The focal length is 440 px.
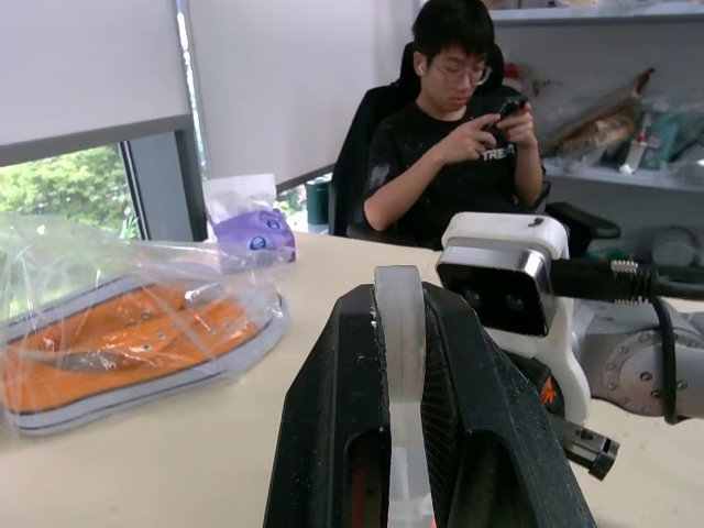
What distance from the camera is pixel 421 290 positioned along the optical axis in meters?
0.089

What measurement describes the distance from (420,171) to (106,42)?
0.664 metres

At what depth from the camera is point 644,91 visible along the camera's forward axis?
130.8cm

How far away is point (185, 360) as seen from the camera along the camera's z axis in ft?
1.362

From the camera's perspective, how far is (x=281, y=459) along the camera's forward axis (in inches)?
2.41

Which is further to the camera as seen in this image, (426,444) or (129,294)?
(129,294)

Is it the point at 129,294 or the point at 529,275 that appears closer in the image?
the point at 529,275

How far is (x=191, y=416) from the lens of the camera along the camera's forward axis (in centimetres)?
39.3

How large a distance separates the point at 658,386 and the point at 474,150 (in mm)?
772

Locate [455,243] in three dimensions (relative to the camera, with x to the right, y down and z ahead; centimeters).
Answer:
(4.2, -0.9, 17.9)

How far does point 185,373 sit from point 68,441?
0.106 meters

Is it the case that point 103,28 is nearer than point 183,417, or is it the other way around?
point 183,417

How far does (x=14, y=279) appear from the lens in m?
0.323

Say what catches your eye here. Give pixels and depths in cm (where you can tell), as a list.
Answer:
- plunger (398, 330): 8.4 cm
- person (453, 131)

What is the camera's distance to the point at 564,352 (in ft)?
0.615

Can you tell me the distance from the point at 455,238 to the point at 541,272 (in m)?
0.037

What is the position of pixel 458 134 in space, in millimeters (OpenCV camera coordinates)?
(221, -279, 916)

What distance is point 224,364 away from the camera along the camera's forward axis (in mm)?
437
